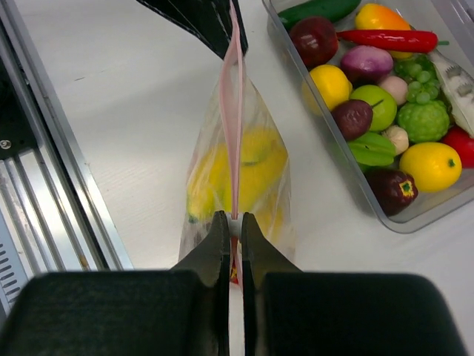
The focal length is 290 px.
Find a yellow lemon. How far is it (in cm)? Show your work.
Pixel: (433, 165)
Edges: (415, 145), (449, 185)
Apparent size = sqrt((449 - 415)**2 + (185 - 145)**2) = 52 px
Actual size ~ 7.7 cm
Distance from the camera = focal length * actual size / apparent size = 290 * 7.7 / 52 = 42.9 cm
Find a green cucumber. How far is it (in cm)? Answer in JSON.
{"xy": [335, 10], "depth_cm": 48.7}
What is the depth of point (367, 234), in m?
0.465
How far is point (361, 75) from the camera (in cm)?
45.4
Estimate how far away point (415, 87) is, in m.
0.456
